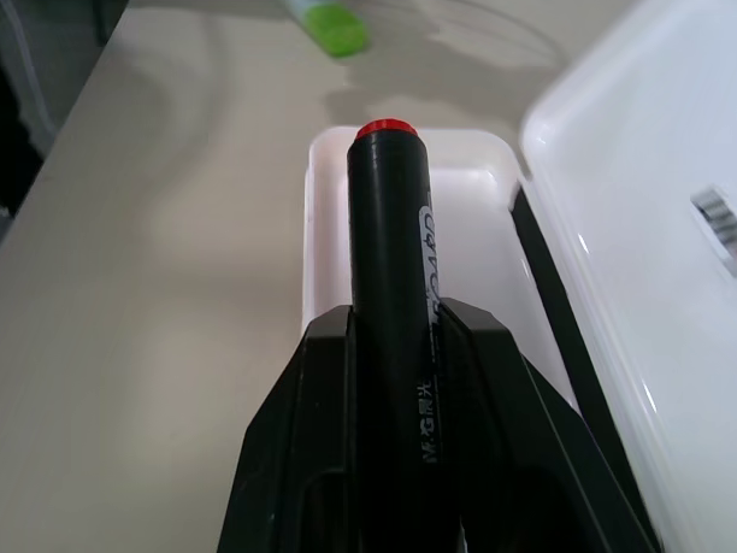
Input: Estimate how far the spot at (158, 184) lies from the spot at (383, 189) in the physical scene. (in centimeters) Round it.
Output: 14 centimetres
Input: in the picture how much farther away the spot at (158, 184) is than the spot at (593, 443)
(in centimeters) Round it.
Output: 14 centimetres
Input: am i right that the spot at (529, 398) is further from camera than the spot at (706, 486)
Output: no
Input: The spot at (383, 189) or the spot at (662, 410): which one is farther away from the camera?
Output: the spot at (662, 410)
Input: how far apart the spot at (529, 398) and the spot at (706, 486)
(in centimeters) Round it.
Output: 9 centimetres
